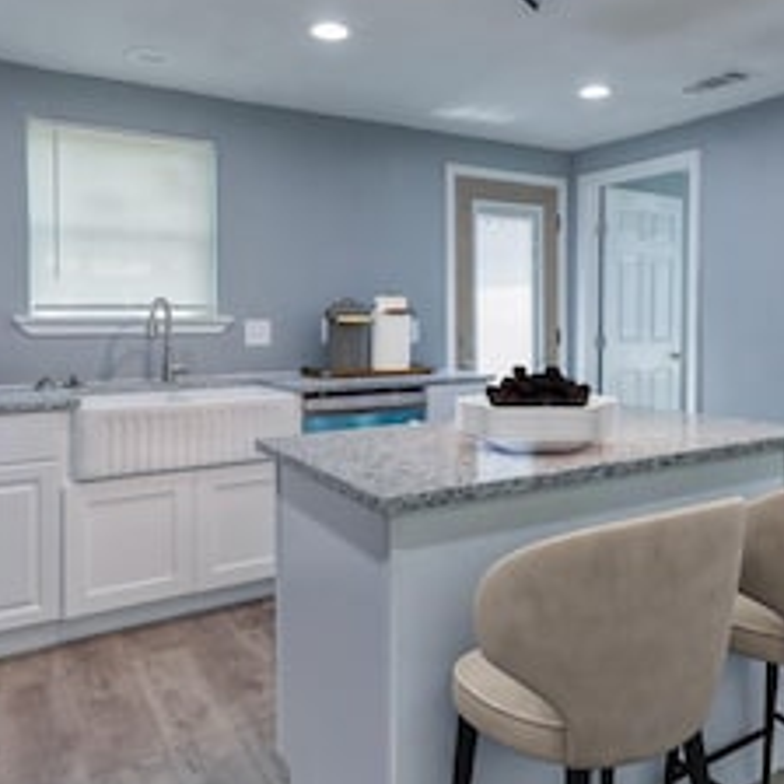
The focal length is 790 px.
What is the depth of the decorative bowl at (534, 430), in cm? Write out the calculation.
Edges: (454, 422), (614, 422)
True size ~ 37.6 cm
Apparent size = 614 - 454 = 160 px
Depth = focal length * true size / apparent size = 790 * 37.6 / 160 = 185.7 cm
